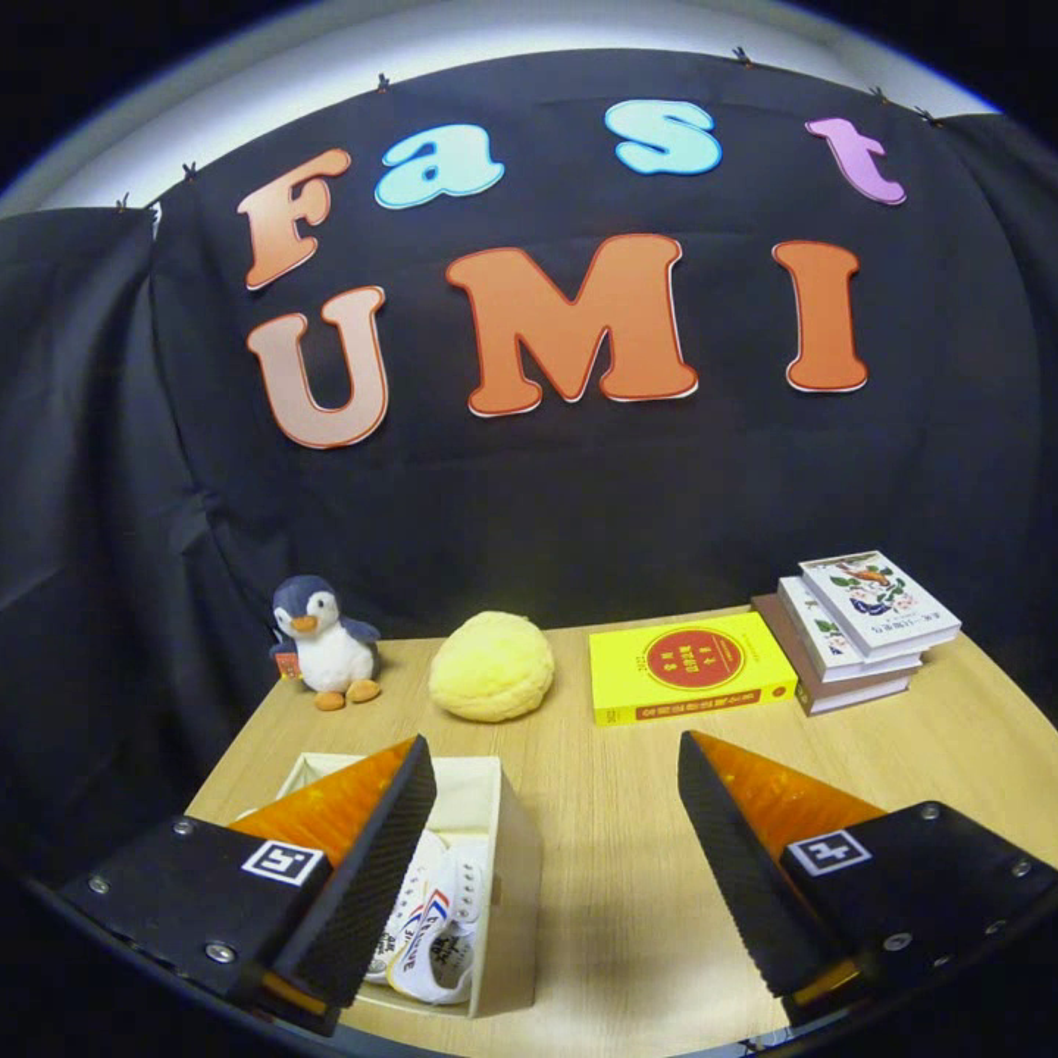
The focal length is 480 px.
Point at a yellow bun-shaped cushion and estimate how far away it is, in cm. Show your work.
Location: (492, 666)
Edge pixels: (431, 666), (553, 666)
Size in the image = 553 − 431 = 122 px
True size ≈ 15.3 cm
Depth = focal length × true size / size in the image = 480 × 15.3 / 122 = 60.2 cm
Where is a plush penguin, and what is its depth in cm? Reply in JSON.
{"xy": [322, 637], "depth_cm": 63.0}
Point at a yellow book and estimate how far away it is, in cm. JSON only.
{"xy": [688, 666], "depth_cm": 58.9}
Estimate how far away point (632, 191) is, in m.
0.548
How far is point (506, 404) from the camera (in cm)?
73.6
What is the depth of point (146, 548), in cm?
77.2
